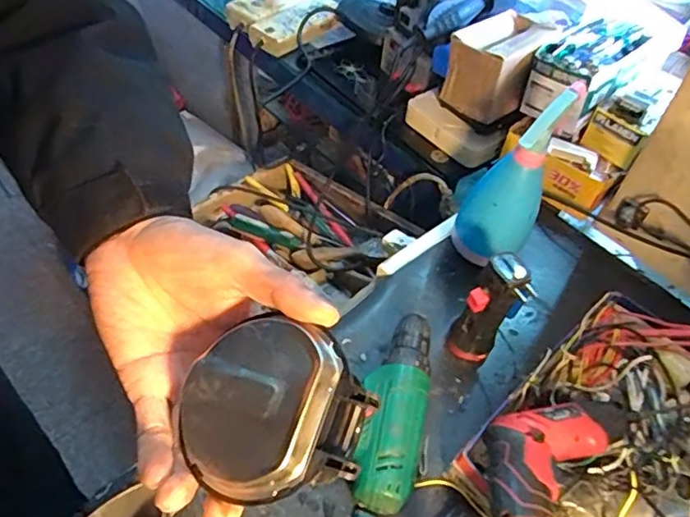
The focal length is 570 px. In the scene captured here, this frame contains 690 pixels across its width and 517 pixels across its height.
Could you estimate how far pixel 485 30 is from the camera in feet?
2.606

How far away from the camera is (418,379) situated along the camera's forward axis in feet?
1.696

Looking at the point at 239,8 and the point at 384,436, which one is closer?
the point at 384,436

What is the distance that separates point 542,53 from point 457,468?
50.3cm

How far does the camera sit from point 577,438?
1.550 feet

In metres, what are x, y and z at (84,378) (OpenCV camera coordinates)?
(-0.636, 0.294, 1.401)

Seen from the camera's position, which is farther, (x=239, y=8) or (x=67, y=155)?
(x=239, y=8)

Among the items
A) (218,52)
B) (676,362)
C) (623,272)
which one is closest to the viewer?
(676,362)

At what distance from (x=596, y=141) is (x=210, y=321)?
0.594m

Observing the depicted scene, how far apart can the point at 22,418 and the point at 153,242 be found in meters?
0.572

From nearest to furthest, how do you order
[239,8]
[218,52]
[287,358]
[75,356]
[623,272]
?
1. [287,358]
2. [623,272]
3. [239,8]
4. [218,52]
5. [75,356]

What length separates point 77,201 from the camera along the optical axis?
0.330 metres

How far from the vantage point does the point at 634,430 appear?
1.680ft

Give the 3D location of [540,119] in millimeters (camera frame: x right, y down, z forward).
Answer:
(180, -128, 527)

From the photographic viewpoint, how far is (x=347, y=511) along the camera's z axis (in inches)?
18.83

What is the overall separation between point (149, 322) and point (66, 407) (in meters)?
1.224

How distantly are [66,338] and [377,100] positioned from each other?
103.8 centimetres

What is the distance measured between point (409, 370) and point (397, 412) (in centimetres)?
4.7

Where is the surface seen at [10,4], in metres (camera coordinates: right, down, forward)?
(-0.205, -0.156, 0.352)

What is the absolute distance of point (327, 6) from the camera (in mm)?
1010

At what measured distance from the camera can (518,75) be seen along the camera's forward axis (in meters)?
0.734

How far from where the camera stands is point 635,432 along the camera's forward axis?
1.678 ft

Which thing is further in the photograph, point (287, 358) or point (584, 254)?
point (584, 254)
